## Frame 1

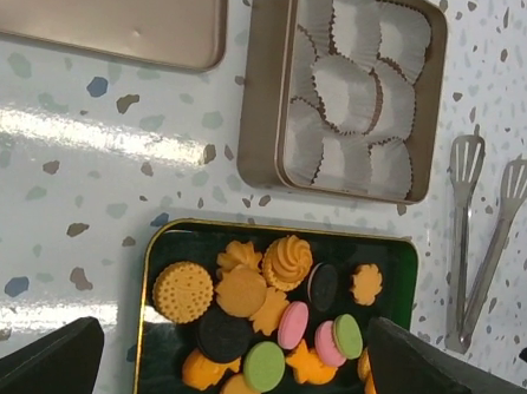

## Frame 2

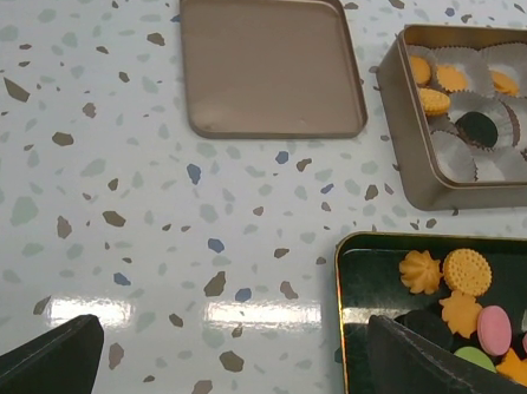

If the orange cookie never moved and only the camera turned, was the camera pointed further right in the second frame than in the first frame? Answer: no
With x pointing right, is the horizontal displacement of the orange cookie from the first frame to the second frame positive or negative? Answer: positive
